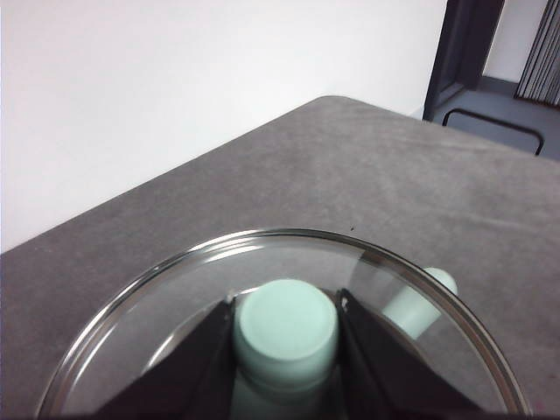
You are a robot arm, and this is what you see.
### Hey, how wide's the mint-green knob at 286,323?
0.03 m

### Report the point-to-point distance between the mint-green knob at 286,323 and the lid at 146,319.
0.08 m

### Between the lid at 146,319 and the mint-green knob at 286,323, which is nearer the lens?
the mint-green knob

